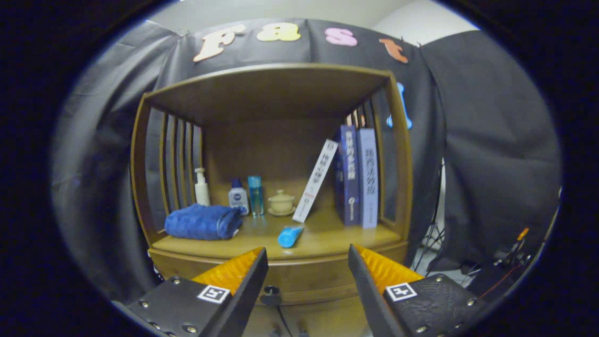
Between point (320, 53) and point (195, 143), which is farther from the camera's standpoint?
point (320, 53)

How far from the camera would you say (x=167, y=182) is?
1.234 feet

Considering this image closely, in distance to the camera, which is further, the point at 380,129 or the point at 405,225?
the point at 380,129

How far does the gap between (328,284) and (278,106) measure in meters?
0.514

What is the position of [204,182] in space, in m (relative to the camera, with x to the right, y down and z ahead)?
(-0.311, 0.045, 0.508)

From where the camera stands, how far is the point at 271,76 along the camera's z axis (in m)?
0.307

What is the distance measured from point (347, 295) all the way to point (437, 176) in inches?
35.52

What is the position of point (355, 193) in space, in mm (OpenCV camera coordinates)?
(130, 64, 385)

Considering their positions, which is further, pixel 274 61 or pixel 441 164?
pixel 441 164

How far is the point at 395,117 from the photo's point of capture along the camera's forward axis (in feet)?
0.980

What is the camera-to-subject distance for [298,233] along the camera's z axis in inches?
13.18

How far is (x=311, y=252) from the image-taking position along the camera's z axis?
0.270 metres

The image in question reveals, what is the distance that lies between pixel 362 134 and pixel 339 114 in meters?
0.244

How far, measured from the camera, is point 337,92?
398 mm

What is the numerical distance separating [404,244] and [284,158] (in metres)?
0.481

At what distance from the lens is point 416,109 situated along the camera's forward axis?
2.446ft

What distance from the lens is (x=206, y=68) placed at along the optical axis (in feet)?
2.087

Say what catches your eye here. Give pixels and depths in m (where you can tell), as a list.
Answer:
- folded blue towel (202, 221): 0.322 m
- desk (333, 234): 0.339 m
- light blue tube (290, 235): 0.295 m
- tall clear blue bottle (255, 195)
- wooden cabinet (277, 175): 0.611 m
- drawer (306, 282): 0.238 m
